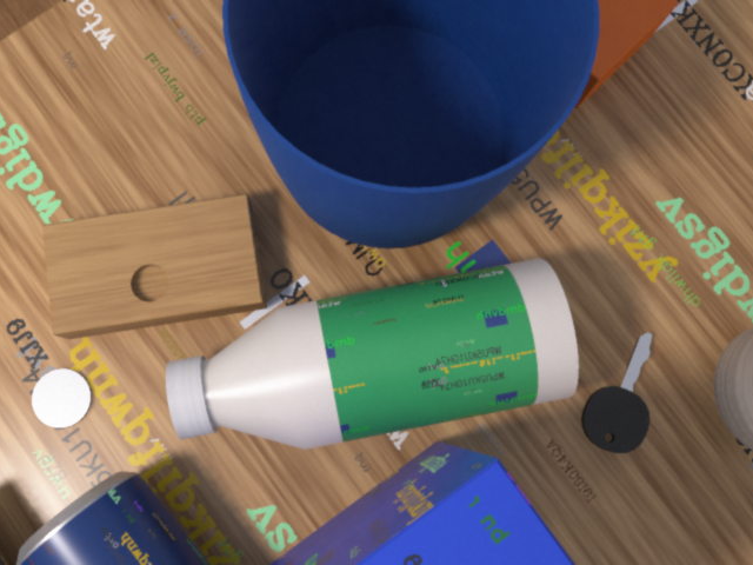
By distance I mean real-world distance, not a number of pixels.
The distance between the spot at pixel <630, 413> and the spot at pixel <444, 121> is 15 centimetres.
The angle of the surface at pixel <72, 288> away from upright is 90°.
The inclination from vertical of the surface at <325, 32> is 6°.
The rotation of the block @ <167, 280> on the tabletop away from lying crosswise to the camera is 9°.
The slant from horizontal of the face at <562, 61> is 88°.
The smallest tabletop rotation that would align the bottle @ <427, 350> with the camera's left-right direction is 11°.
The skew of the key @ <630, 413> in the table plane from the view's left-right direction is 66°.
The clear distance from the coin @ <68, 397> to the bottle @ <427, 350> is 4 centimetres.
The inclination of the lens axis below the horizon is 80°.
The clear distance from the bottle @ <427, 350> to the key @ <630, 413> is 2 centimetres.
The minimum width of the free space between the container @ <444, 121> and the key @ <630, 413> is 9 centimetres.
